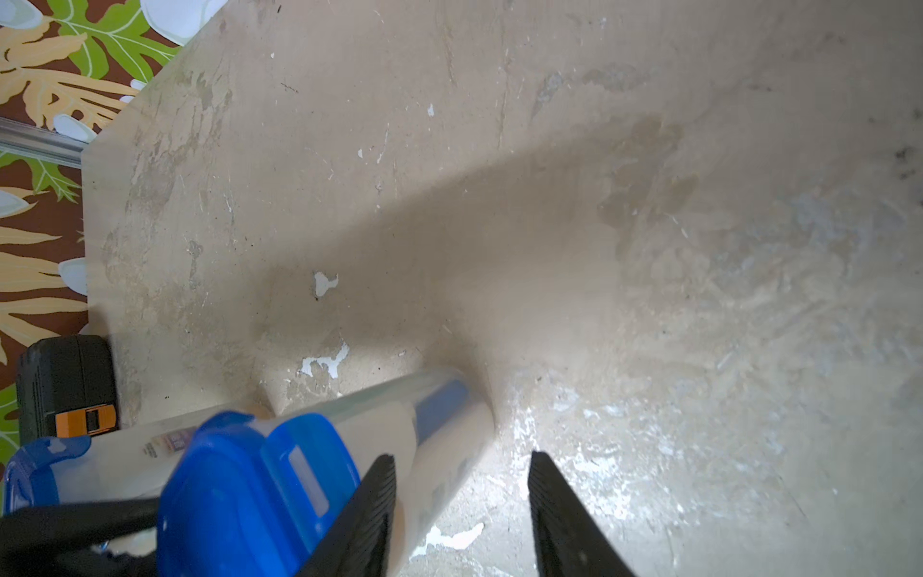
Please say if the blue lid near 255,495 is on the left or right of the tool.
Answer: That's left.
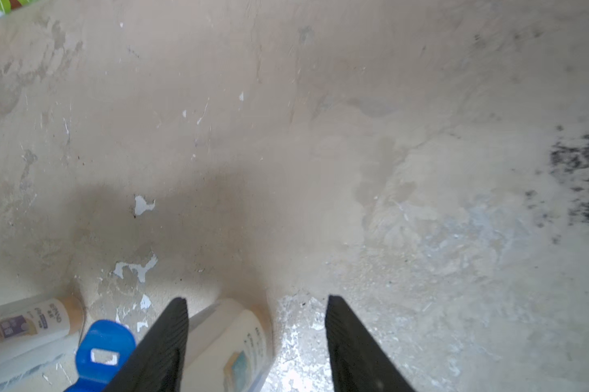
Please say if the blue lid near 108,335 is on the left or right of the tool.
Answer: That's left.
